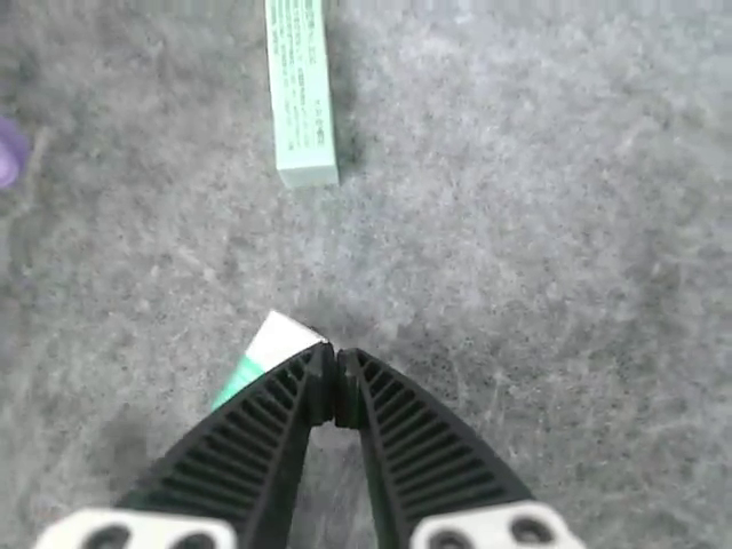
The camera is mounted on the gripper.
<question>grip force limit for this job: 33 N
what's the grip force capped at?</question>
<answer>33 N</answer>
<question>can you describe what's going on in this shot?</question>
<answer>a gripper with black ridged fingers is reaching over a mottled grey surface. there's a pale green box with small print near the top, and a white and green item partly hidden behind the fingers. something purple is just peeking in at the left edge.</answer>
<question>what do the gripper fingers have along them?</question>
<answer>they have a row of ridges running along them.</answer>
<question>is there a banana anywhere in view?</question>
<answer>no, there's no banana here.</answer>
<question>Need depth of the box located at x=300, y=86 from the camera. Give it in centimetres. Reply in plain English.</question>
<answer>Close to 14.0 cm.</answer>
